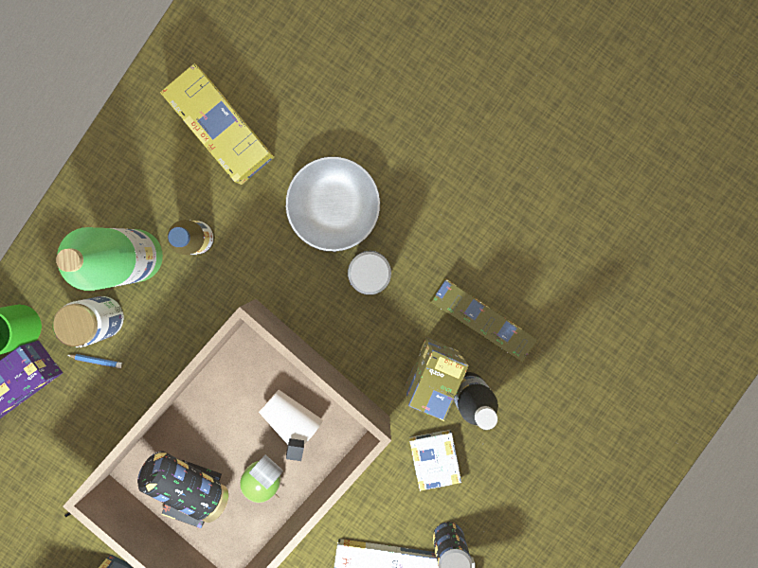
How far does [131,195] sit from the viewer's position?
1387mm

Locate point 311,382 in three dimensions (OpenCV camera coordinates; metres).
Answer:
(-0.114, 0.167, 1.402)

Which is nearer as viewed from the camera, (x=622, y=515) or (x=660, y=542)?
(x=622, y=515)

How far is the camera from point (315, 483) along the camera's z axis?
1.411m

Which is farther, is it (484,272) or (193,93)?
(484,272)

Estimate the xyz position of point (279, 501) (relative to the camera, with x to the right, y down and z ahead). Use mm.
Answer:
(-169, 369, 1412)

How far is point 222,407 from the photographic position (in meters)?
1.403

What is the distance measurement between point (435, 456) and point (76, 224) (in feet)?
2.337

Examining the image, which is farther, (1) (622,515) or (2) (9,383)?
(1) (622,515)

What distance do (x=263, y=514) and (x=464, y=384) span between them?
41.7 cm

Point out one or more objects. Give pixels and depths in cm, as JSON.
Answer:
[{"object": "jar", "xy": [182, 487], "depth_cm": 128.3}]

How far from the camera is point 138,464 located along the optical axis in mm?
1408

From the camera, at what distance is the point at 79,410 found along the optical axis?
4.611 feet

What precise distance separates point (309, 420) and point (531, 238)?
475 millimetres

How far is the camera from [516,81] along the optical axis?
54.29 inches

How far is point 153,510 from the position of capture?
4.633 ft

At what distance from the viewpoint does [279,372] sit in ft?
4.594

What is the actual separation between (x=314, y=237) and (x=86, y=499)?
21.34 inches
